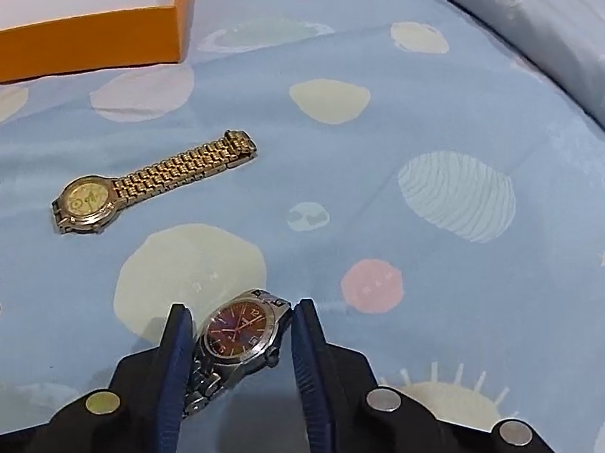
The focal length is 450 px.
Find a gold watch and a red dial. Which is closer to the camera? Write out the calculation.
Gold watch: at (155, 184), depth: about 16.1 cm
Red dial: at (241, 345), depth: about 12.0 cm
Comparison: 12.0 < 16.1
Closer to the camera: red dial
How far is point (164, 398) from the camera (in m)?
0.080
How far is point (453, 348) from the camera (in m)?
0.119
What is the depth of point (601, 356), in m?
0.111
